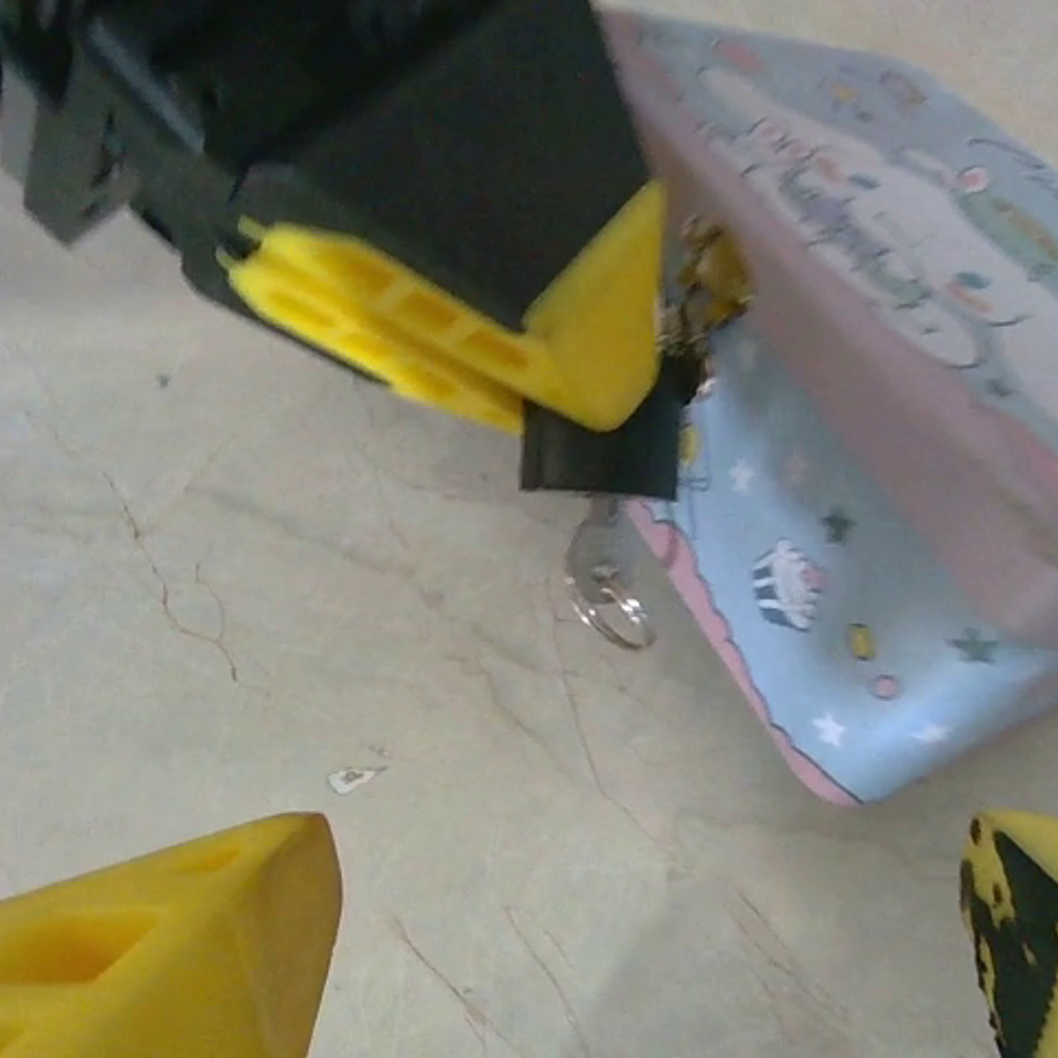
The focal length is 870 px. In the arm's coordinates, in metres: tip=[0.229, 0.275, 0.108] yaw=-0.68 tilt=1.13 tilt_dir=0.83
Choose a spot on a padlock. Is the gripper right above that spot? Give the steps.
Padlock: pixel (602, 452)
Where the gripper would land: (587, 1015)
Offset right in the image ≈ -0.006 m
Offset up in the image ≈ 0.075 m
Image right, in the arm's axes = (cos(yaw), sin(yaw)) = (cos(-0.68), sin(-0.68)) = (0.778, -0.629)
Image up, in the arm's axes = (-sin(yaw), cos(yaw)) = (0.629, 0.778)
Move = offset right × image right + offset up × image up = -0.006 × (0.778, -0.629) + 0.075 × (0.629, 0.778) = (0.043, 0.062) m
New position = tip + move = (0.229, 0.275) + (0.043, 0.062) = (0.272, 0.337) m
Distance to move = √(0.043² + 0.062²) = 0.075 m
Lined up (within 0.02 m)? 0.075 ≥ 0.02, so no
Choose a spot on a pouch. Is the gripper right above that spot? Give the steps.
Pouch: pixel (977, 375)
Where the gripper would land: (587, 1015)
Offset right in the image ≈ 0.054 m
Offset up in the image ≈ 0.078 m
Image right, in the arm's axes = (cos(yaw), sin(yaw)) = (cos(-0.68), sin(-0.68)) = (0.778, -0.629)
Image up, in the arm's axes = (-sin(yaw), cos(yaw)) = (0.629, 0.778)
Move = offset right × image right + offset up × image up = 0.054 × (0.778, -0.629) + 0.078 × (0.629, 0.778) = (0.091, 0.027) m
New position = tip + move = (0.229, 0.275) + (0.091, 0.027) = (0.320, 0.302) m
Distance to move = √(0.091² + 0.027²) = 0.095 m
Lined up (within 0.02 m)? 0.095 ≥ 0.02, so no
